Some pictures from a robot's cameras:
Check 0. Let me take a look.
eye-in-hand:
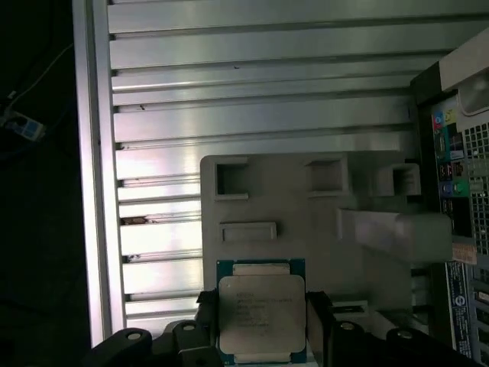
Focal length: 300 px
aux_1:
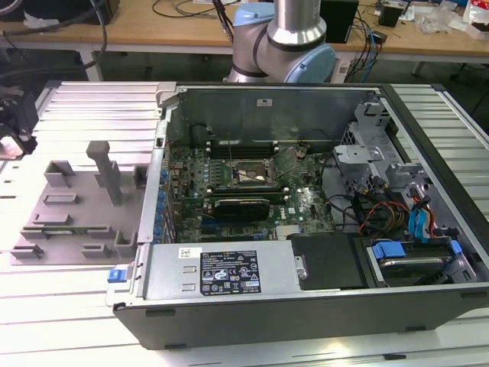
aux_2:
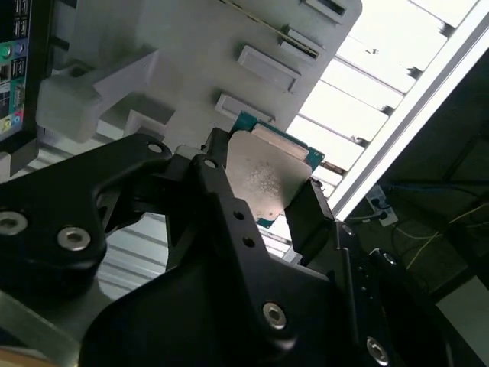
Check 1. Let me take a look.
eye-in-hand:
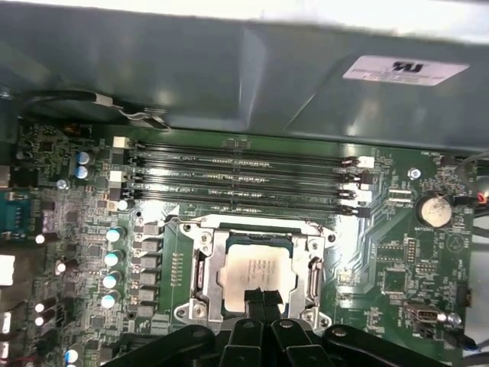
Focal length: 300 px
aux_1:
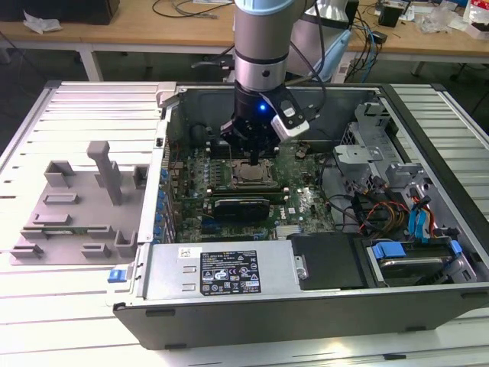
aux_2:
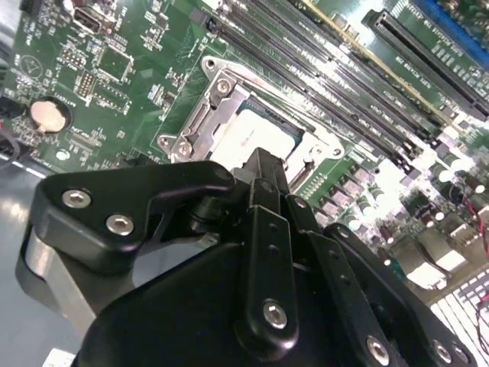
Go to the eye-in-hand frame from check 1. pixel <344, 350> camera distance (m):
0.103
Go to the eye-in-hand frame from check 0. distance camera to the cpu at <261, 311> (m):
0.142
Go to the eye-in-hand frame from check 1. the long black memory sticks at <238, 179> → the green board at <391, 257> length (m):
0.115
